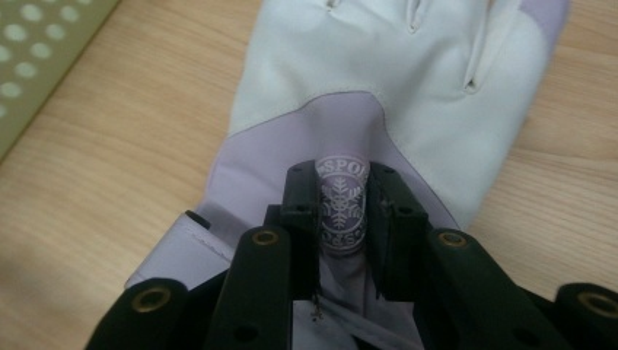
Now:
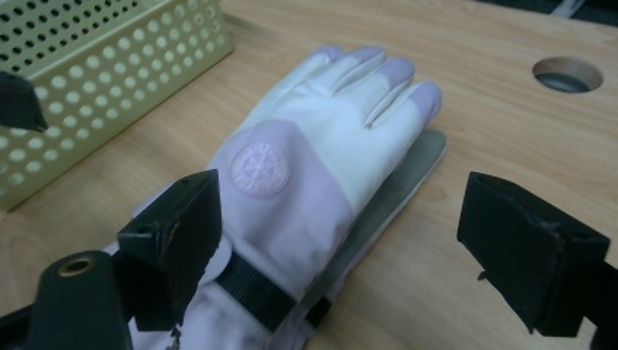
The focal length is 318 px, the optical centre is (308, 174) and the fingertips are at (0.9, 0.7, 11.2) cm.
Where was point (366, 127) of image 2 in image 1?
[468, 87]
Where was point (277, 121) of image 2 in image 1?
[342, 93]
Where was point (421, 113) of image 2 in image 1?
[549, 39]
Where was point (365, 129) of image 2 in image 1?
[466, 90]
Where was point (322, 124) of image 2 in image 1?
[408, 87]
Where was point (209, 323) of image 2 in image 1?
out of view
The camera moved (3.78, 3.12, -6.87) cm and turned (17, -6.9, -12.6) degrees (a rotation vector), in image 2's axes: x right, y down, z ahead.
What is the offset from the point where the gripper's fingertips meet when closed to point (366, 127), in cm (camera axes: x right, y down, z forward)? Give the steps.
Same point in image 1: (468, 87)
Lens distortion: small
With the camera's turn undone = (468, 87) rotated by (-17, 6.9, 12.6) degrees = (521, 223)
Parallax in x = 521 - 366 = 155 px
Pixels from centre = 521 - 308 = 213 px
Depth = (focal length × move right - pixels from centre × move ahead) / parallax = (318 × 3.78 - 213 × (-6.87)) / 155 = (1202.04 - (-1463.31)) / 155 = 2665.35 / 155 = 17.2 cm
Right of the camera = (x - centre x) × depth / focal length = (366 - 308) × 17.2 / 318 = 3.1 cm
Down from the camera = (y - centre y) × depth / focal length = (127 - 174) × 17.2 / 318 = -2.5 cm
From the fingertips = (right, down, depth) - fingertips = (3.1, -2.5, 17.2) - (0.9, 0.7, 11.2) = (2.2, -3.2, 6.0) cm
Would closing now pinch that exact spot? no
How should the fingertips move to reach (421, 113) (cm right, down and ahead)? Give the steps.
Same point in image 1: (549, 39)
Lens distortion: small
With the camera's turn undone = (549, 39) rotated by (-17, 6.9, 12.6) degrees = (614, 193)
Parallax in x = 614 - 421 = 193 px
Pixels from centre = 614 - 308 = 306 px
Depth = (focal length × move right - pixels from centre × move ahead) / parallax = (318 × 3.78 - 306 × (-6.87)) / 193 = (1202.04 - (-2102.22)) / 193 = 3304.26 / 193 = 17.1 cm
Right of the camera = (x - centre x) × depth / focal length = (421 - 308) × 17.1 / 318 = 6.1 cm
Down from the camera = (y - centre y) × depth / focal length = (113 - 174) × 17.1 / 318 = -3.3 cm
From the fingertips = (right, down, depth) - fingertips = (6.1, -3.3, 17.1) - (0.9, 0.7, 11.2) = (5.2, -4.0, 5.9) cm
Would closing now pinch that exact spot? no
